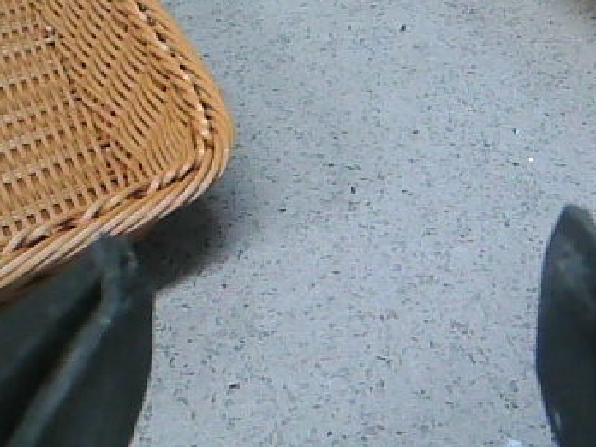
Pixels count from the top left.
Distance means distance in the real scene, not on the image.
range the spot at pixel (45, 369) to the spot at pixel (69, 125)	31.3 centimetres
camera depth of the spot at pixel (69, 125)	38.5 centimetres
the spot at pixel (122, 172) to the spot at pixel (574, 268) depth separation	26.7 centimetres
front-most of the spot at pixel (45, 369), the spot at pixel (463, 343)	the spot at pixel (45, 369)
